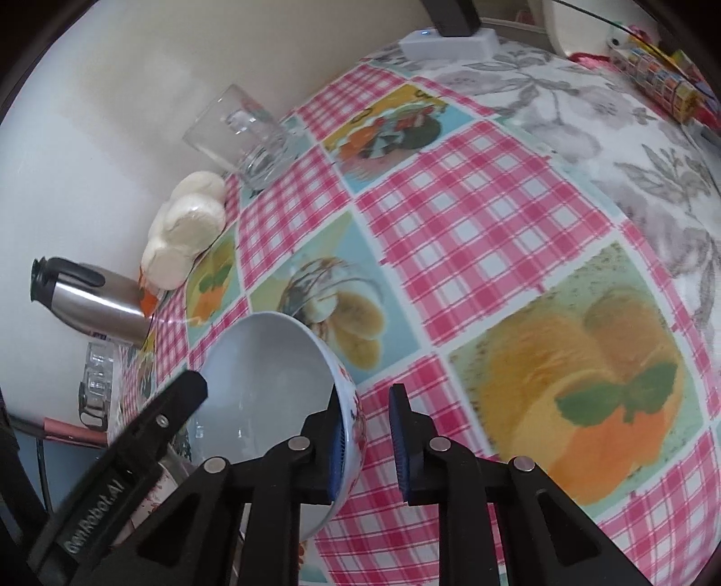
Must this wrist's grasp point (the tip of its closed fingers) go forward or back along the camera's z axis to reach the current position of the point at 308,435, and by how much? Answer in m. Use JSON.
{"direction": "back", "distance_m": 0.045}

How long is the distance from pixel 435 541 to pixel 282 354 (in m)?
0.134

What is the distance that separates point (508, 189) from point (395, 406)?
13.6 cm

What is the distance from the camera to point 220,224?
28.7cm

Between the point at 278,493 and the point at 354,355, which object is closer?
the point at 278,493

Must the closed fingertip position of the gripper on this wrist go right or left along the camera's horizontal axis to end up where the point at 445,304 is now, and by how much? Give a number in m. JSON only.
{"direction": "right", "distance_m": 0.041}

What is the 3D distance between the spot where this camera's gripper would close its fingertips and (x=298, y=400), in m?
0.043

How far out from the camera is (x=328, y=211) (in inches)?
7.95

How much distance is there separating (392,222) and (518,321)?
0.324ft

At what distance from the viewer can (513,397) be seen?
0.111 meters

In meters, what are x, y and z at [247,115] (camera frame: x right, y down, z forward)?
(-0.105, -0.180, 0.181)

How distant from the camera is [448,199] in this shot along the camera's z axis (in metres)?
0.154

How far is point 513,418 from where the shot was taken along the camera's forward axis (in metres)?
0.108

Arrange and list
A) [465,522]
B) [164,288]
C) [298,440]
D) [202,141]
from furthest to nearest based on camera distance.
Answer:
[164,288] > [202,141] > [298,440] > [465,522]

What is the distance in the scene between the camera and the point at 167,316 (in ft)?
1.080

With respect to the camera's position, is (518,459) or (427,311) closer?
(518,459)

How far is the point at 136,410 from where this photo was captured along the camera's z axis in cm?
35.3

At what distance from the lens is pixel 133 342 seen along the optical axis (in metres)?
0.378

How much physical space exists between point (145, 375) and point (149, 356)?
35mm

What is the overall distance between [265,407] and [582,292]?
0.611ft

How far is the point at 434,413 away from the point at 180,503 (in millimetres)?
115

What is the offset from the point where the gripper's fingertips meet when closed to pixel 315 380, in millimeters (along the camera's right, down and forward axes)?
(-28, -3, 16)

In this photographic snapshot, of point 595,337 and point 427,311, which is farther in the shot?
point 427,311

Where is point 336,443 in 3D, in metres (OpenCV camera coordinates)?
(-0.009, 0.039, 0.080)

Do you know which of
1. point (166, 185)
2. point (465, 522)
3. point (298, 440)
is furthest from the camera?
point (166, 185)

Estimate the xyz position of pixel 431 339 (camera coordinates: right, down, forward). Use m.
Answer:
(0.034, 0.011, 0.139)

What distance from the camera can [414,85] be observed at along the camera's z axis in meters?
0.203
